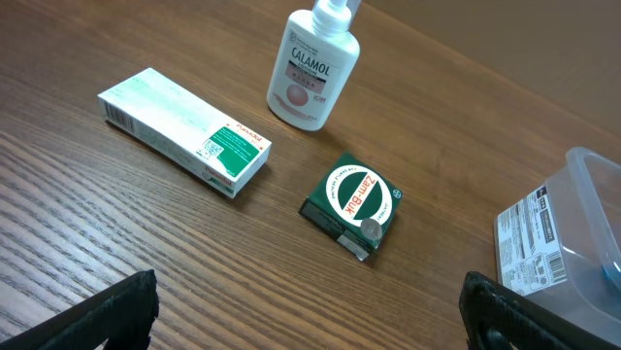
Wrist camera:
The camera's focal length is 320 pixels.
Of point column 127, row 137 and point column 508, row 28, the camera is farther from point column 508, row 28.
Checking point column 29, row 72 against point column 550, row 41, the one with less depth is point column 29, row 72.
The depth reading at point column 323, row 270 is 229mm.
